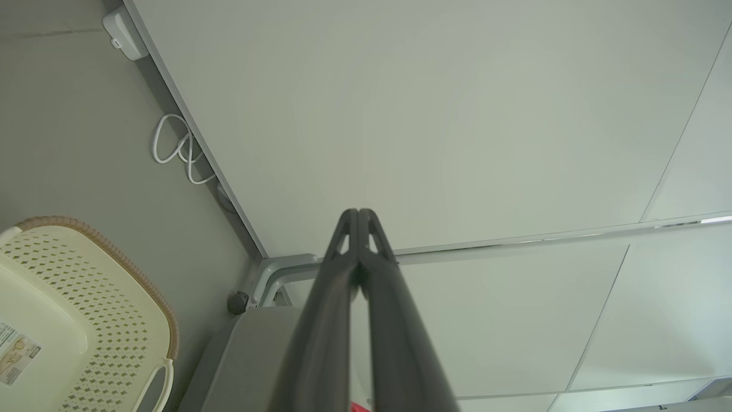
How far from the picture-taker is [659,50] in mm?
544

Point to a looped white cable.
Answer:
(172, 149)

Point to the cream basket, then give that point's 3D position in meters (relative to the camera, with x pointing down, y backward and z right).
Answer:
(114, 304), at (0.161, -0.404, -0.377)

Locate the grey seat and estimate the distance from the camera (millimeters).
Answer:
[251, 355], 611 millimeters

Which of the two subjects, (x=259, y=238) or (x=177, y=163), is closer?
(x=177, y=163)

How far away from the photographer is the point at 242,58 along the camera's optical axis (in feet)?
1.911

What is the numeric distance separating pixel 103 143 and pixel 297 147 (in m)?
0.379

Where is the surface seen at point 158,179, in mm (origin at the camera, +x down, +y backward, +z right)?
(-41, -628, -473)

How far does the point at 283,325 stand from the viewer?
2.203 ft

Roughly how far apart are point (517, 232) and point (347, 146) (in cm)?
56.3

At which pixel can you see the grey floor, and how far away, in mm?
[74,142], 463 mm

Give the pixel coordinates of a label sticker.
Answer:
[18,360]

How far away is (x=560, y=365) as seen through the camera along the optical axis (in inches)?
47.11

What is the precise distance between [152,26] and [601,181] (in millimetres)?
1113

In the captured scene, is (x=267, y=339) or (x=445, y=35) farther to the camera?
(x=267, y=339)

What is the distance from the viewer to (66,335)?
397 millimetres

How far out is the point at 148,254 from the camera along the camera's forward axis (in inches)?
22.68

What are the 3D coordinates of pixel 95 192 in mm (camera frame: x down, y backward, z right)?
(-9, -487, -490)

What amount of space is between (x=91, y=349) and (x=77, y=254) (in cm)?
20.3

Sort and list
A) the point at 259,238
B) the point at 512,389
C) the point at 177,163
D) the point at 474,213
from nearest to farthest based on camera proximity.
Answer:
1. the point at 177,163
2. the point at 474,213
3. the point at 259,238
4. the point at 512,389

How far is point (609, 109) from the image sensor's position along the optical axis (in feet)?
2.022

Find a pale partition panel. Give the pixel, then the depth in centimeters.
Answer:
(429, 114), 64.1 centimeters

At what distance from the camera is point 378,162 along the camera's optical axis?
2.337ft
